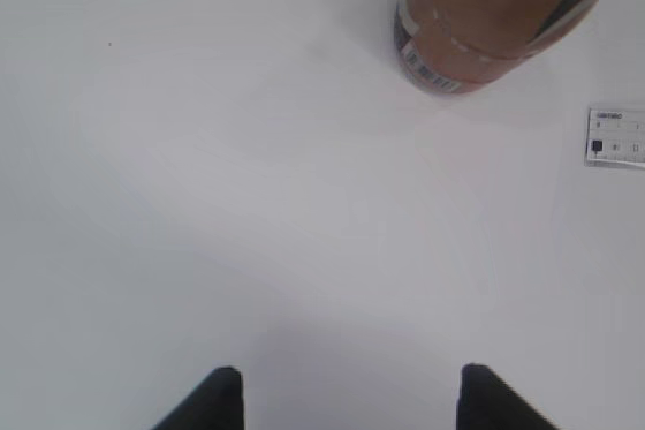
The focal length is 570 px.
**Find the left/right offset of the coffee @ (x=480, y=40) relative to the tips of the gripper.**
About 1.8 inches right, I think.

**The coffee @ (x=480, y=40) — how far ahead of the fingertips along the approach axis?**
About 4.3 inches.

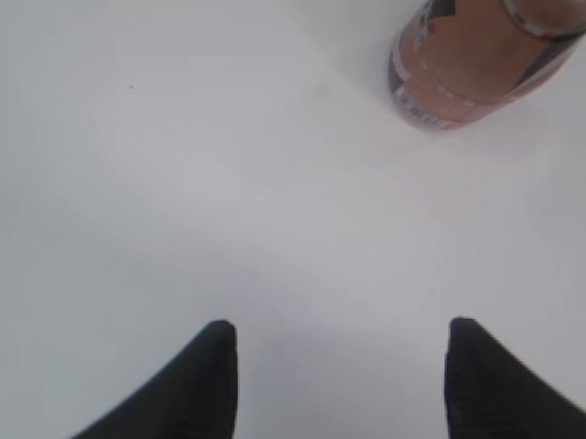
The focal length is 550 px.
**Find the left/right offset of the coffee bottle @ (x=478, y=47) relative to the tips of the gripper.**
About 1.9 inches right, I think.

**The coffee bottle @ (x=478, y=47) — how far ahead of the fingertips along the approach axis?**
About 3.9 inches.

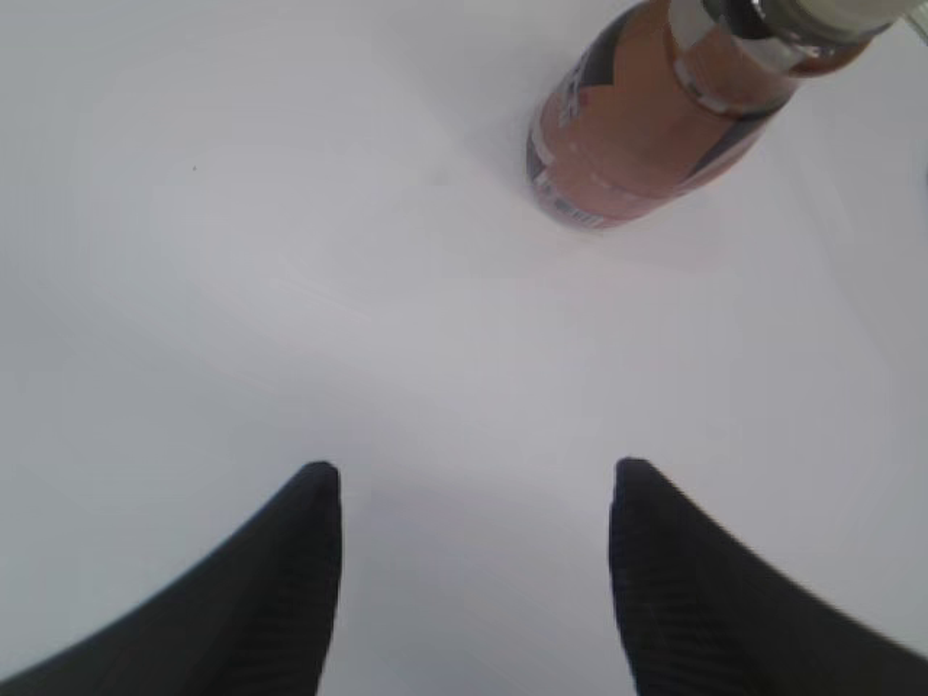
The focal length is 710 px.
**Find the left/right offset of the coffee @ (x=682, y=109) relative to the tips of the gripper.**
About 2.1 inches right, I think.

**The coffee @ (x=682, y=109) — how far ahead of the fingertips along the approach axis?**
About 3.5 inches.

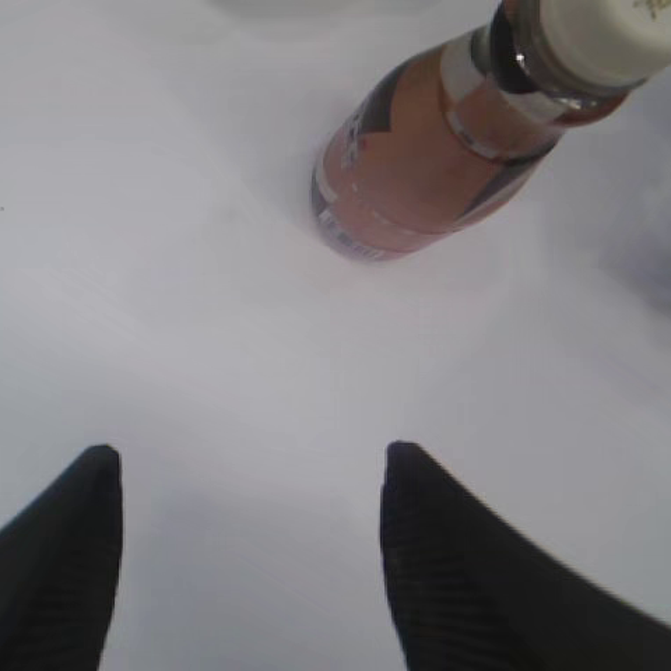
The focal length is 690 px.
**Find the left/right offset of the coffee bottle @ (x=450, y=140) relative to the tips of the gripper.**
About 2.1 inches right, I think.

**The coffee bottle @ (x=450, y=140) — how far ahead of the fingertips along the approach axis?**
About 3.5 inches.

